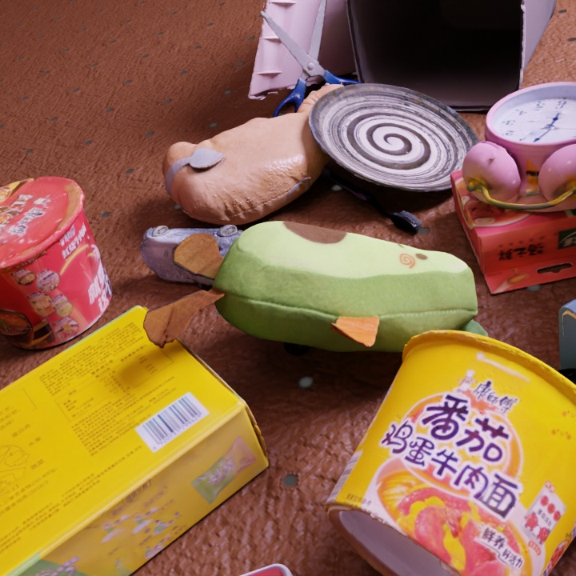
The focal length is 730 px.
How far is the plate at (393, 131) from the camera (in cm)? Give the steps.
Edges: (312, 109), (463, 160)
Actual size across the view ≈ 16.1 cm
Size in pixels = √((463 - 312)² + (160 - 109)²) = 159 px
Distance = focal length · actual size / size in pixels = 730 · 16.1 / 159 = 73.9 cm
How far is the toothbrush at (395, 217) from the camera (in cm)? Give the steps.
Edges: (321, 174), (421, 228)
Actual size across the view ≈ 11.3 cm
Size in pixels = √((421 - 321)² + (228 - 174)²) = 114 px
Distance = focal length · actual size / size in pixels = 730 · 11.3 / 114 = 72.4 cm
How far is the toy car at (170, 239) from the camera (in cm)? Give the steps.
Edges: (142, 237), (238, 237)
Actual size across the view ≈ 8.7 cm
Size in pixels = 238 - 142 = 96 px
Distance = focal length · actual size / size in pixels = 730 · 8.7 / 96 = 66.2 cm
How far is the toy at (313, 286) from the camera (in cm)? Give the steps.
Edges: (146, 264), (474, 277)
Actual size across the view ≈ 24.3 cm
Size in pixels = √((474 - 146)² + (277 - 264)²) = 328 px
Distance = focal length · actual size / size in pixels = 730 · 24.3 / 328 = 54.1 cm
